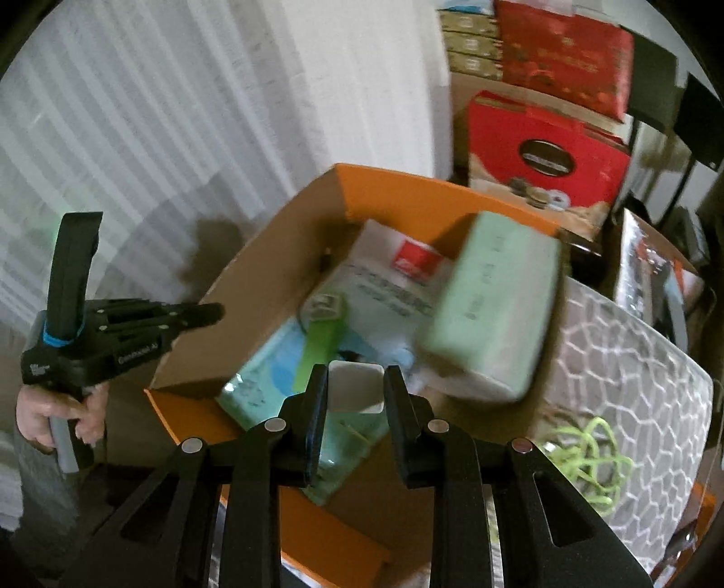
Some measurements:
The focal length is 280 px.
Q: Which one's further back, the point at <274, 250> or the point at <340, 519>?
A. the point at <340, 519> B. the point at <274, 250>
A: B.
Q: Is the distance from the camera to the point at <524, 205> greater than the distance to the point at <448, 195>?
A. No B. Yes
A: B.
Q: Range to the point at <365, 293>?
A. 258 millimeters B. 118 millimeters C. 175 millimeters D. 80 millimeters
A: A.
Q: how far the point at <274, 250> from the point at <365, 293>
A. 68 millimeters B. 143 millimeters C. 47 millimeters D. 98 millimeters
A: D.
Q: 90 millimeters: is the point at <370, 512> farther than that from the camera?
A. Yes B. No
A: A.
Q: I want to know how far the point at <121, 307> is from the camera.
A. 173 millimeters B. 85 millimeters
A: A.
